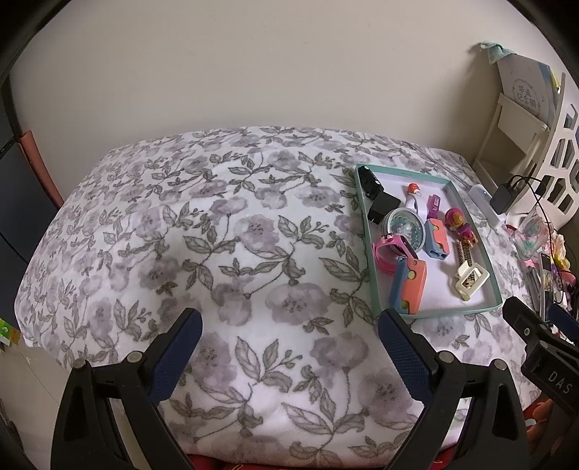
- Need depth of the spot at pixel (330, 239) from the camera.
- About 32.8 centimetres.
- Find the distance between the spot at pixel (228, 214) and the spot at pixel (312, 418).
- About 32.2 centimetres.
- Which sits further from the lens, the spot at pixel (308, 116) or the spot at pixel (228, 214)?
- The spot at pixel (308, 116).
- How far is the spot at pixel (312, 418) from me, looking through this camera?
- About 18.8 centimetres.
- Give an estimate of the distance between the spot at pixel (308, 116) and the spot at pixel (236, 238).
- About 43.2 centimetres.
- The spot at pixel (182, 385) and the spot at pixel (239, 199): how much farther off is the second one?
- About 17.8 centimetres.
